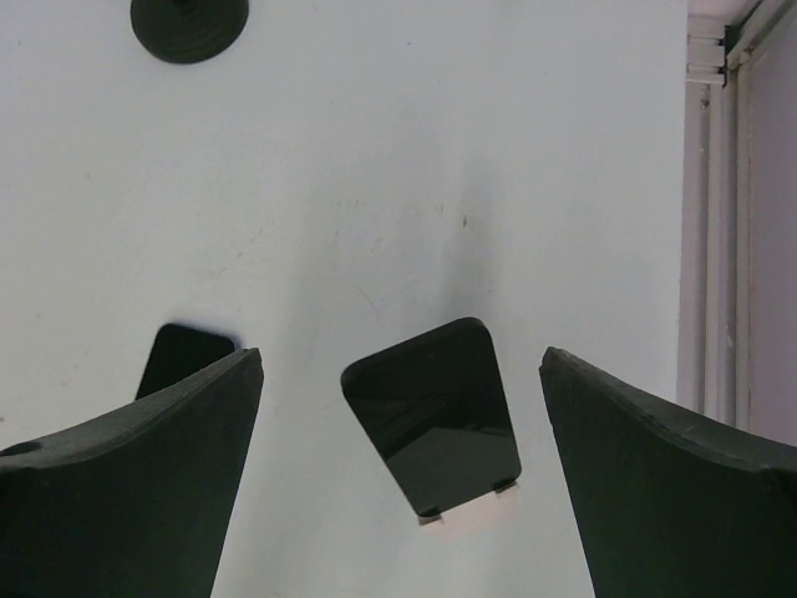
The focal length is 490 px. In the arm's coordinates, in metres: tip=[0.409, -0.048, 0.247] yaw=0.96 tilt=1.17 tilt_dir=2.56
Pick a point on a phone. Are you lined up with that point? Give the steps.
Phone: pixel (432, 411)
Going straight down, the gripper lands at: (411, 386)
Error right in the picture ≈ 0.009 m
Error up in the picture ≈ -0.010 m
Picture right, in the arm's axes = (cos(yaw), sin(yaw)) = (cos(0.96), sin(0.96)) = (0.574, 0.819)
Picture up, in the arm's axes = (-sin(yaw), cos(yaw)) = (-0.819, 0.574)
Move = error right · picture right + error up · picture up = 0.009 · (0.574, 0.819) + (-0.010) · (-0.819, 0.574) = (0.013, 0.002) m
Target = tip + move = (0.409, -0.048) + (0.013, 0.002) = (0.422, -0.046) m
Length of the move = √(0.013² + 0.002²) = 0.013 m
Lined up (within 0.02 m)? 0.013 < 0.02, so yes
